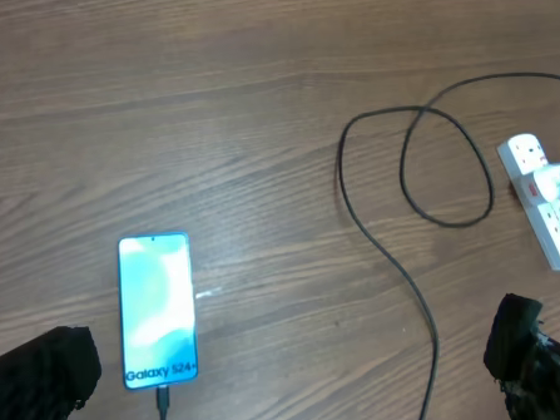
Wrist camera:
From the camera's viewpoint, the closer of the phone seen at 157,296 and the socket seen at 551,218 is the phone.
From the image, the width of the phone seen at 157,296 is estimated at 3.0 inches.
Taking its longest dimension, the phone seen at 157,296 measures about 6.3 inches.
